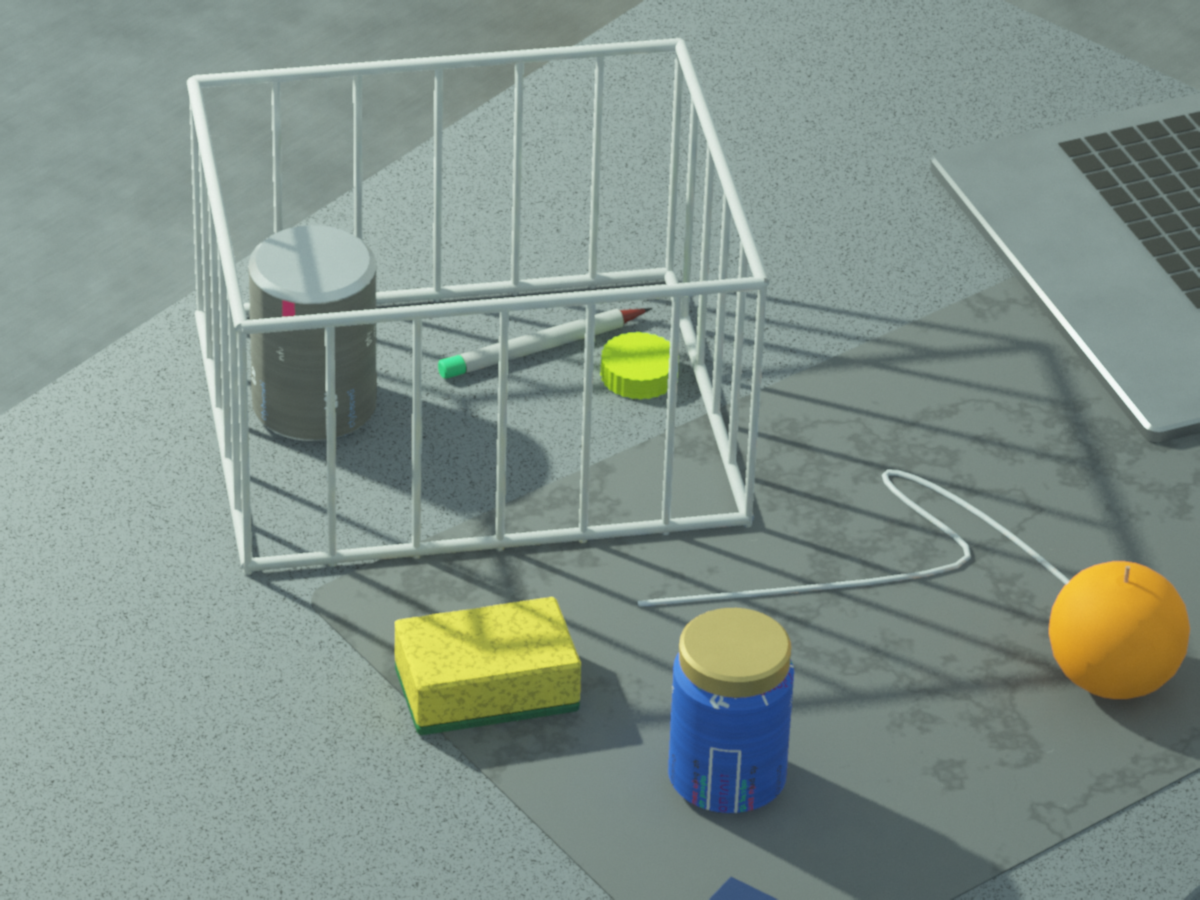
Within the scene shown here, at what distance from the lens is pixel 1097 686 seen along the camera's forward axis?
2490 mm

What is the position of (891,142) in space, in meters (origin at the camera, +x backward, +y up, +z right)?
(-2.934, 0.199, 0.189)

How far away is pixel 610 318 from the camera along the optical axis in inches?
108.63

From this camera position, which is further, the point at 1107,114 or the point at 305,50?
the point at 305,50

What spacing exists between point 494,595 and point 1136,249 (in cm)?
51.4

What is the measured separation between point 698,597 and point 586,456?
102 mm

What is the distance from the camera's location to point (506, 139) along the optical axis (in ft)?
9.592

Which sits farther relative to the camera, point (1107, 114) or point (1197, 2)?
point (1197, 2)

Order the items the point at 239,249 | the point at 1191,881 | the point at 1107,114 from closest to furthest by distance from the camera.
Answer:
the point at 1191,881 < the point at 1107,114 < the point at 239,249

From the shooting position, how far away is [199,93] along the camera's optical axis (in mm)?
2639

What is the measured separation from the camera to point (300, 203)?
3982 mm

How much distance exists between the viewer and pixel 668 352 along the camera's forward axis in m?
2.728

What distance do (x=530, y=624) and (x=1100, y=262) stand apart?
1.697 ft

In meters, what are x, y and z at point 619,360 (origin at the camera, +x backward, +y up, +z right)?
(-2.720, 0.054, 0.012)

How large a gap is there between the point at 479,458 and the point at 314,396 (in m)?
0.105

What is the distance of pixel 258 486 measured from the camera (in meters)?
2.643

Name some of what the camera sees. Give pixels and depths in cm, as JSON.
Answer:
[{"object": "cap", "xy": [636, 365], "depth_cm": 271.7}]

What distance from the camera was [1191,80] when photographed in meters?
4.172
